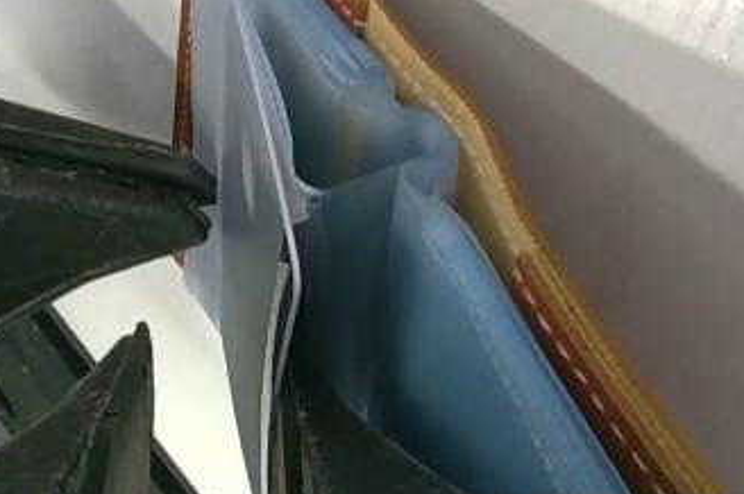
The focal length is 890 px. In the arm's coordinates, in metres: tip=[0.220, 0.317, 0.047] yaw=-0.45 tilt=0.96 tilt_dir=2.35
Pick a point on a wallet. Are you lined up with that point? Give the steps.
Wallet: pixel (470, 350)
Going straight down, the gripper lands at: (352, 283)
Offset right in the image: about 0.048 m
Offset up in the image: about 0.032 m, after correcting for the viewing angle (in raw pixels, the point is below the landing spot)
Image right, in the arm's axes = (cos(yaw), sin(yaw)) = (cos(-0.45), sin(-0.45)) = (0.900, -0.435)
Image up, in the arm's axes = (-sin(yaw), cos(yaw)) = (0.435, 0.900)
Move = offset right * image right + offset up * image up = 0.048 * (0.900, -0.435) + 0.032 * (0.435, 0.900) = (0.057, 0.008) m
New position = tip + move = (0.220, 0.317) + (0.057, 0.008) = (0.277, 0.325) m
Length of the move = sqrt(0.057^2 + 0.008^2) = 0.058 m
Lined up (within 0.02 m)? 0.058 >= 0.02, so no
